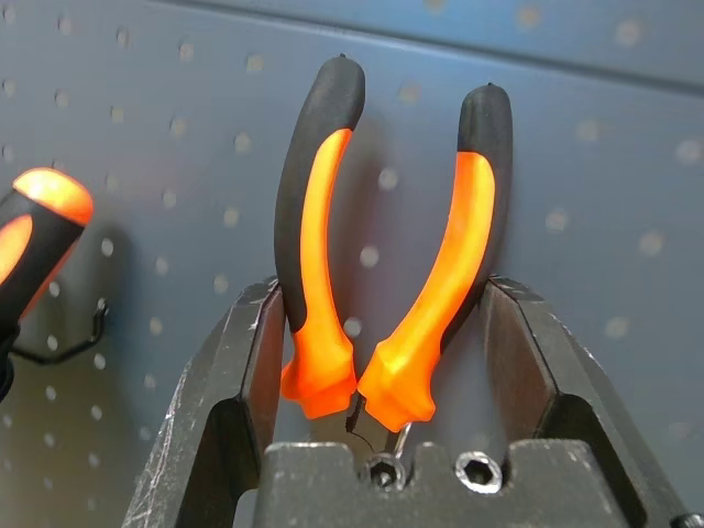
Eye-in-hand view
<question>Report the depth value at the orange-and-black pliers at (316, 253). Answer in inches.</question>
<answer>about 4.7 in</answer>
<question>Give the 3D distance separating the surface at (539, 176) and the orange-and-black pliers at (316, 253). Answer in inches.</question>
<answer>about 2.6 in</answer>
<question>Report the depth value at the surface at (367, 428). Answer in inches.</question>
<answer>about 6.0 in</answer>
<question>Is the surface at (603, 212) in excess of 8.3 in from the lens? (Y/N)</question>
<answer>N</answer>
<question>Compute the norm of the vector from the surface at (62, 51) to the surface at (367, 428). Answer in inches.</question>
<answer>about 6.9 in</answer>
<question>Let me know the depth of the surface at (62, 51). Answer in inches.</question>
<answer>about 6.2 in</answer>
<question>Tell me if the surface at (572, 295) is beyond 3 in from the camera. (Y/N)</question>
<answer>Y</answer>
